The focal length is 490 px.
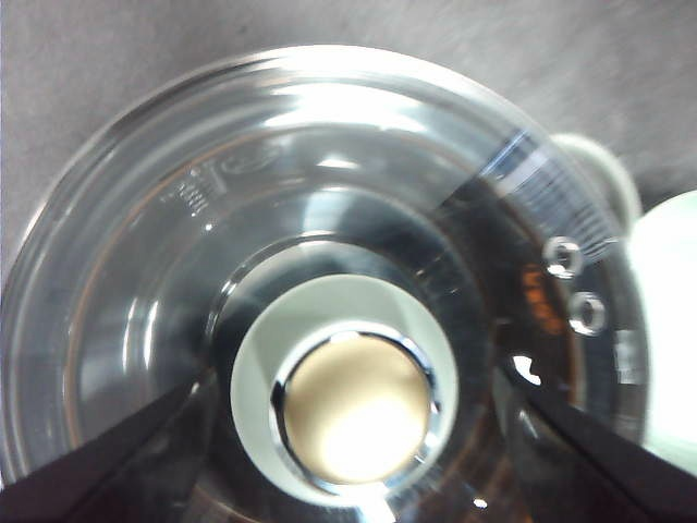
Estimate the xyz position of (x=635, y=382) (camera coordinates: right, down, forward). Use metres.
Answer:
(0.107, 0.048, 0.195)

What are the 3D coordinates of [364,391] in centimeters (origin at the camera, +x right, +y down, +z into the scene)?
(0.0, 3.4, 12.9)

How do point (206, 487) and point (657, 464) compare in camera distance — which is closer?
point (657, 464)

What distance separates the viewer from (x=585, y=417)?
0.098 metres

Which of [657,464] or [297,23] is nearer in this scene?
[657,464]

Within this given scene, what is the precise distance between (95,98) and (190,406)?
0.291 metres

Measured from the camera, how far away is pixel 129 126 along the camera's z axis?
176 millimetres

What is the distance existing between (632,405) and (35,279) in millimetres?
227

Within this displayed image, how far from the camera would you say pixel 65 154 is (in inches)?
12.51

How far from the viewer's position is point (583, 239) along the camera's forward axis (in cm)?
19.6

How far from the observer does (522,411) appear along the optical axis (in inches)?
4.17

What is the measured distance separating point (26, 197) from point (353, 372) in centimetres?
28.6

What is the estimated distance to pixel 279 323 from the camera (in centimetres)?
14.7

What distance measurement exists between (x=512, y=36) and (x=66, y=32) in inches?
12.10

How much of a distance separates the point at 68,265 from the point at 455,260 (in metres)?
0.191

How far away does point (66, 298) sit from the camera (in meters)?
0.186

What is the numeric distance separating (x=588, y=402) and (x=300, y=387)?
136mm

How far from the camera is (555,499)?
0.094 metres

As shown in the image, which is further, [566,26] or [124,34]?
[566,26]

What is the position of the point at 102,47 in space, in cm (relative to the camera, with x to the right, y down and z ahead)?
(-17.1, -14.1, 32.7)

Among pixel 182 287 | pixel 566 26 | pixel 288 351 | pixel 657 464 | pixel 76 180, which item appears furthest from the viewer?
pixel 566 26

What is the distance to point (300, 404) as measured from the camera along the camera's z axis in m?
0.127

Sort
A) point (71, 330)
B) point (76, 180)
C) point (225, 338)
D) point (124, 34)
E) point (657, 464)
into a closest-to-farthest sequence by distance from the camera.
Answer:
1. point (657, 464)
2. point (76, 180)
3. point (71, 330)
4. point (225, 338)
5. point (124, 34)
